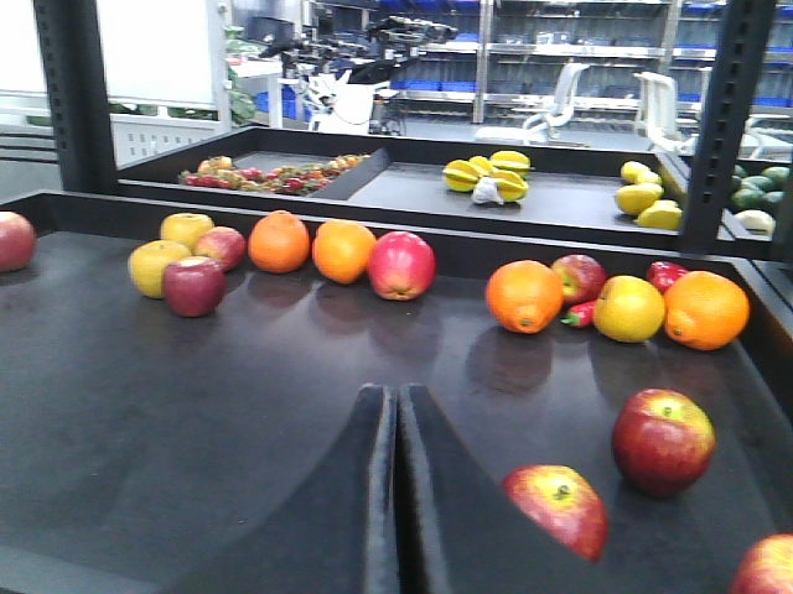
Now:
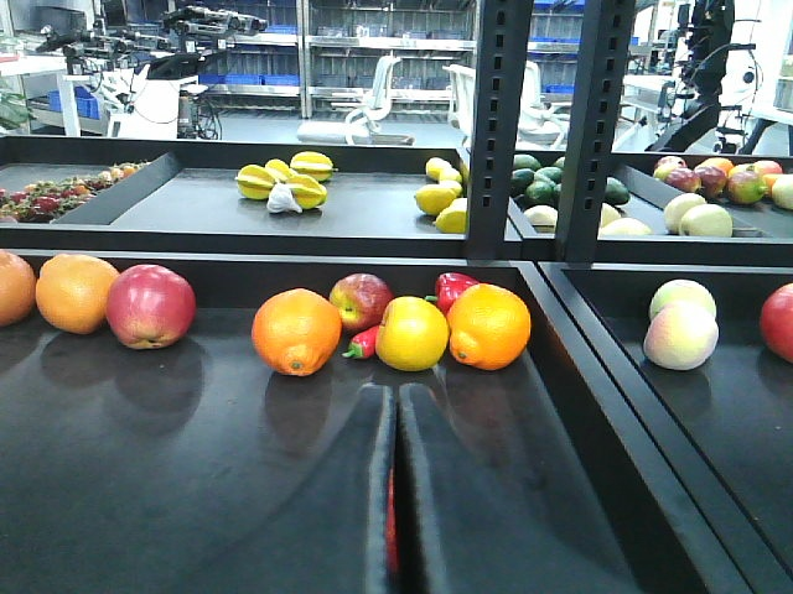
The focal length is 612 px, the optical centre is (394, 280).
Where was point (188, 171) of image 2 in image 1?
[397, 164]
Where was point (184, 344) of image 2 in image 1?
[423, 299]
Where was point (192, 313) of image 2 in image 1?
[433, 274]
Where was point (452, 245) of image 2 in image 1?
[663, 239]
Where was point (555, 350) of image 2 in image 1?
[773, 339]
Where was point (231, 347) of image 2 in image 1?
[459, 305]
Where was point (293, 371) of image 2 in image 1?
[521, 328]
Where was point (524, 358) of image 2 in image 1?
[735, 344]
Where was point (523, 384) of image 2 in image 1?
[735, 365]
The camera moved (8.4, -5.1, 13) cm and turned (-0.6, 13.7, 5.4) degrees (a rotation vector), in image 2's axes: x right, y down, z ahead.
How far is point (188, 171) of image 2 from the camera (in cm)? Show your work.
In image 1: (397, 164)
Lens distortion: small
With the camera's turn undone = (397, 164) rotated by (0.6, -13.7, -5.4) degrees = (236, 161)
Disparity in x = 236 - 188 = 48 px
Pixels from centre = 236 - 394 = -158 px
Depth = (focal length * move right - pixels from centre * move ahead) / disparity = (612 * 8.4 - (-158) * 13) / 48 = (5140.8 - (-2054)) / 48 = 7194.8 / 48 = 149.9 cm
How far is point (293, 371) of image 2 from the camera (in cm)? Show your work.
In image 1: (521, 328)
Lens distortion: small
With the camera's turn undone = (521, 328) rotated by (0.6, -13.7, -5.4) degrees = (377, 316)
Disparity in x = 377 - 293 = 84 px
Pixels from centre = 377 - 394 = -17 px
Depth = (focal length * move right - pixels from centre * move ahead) / disparity = (612 * 8.4 - (-17) * 13) / 84 = (5140.8 - (-221)) / 84 = 5361.8 / 84 = 63.8 cm
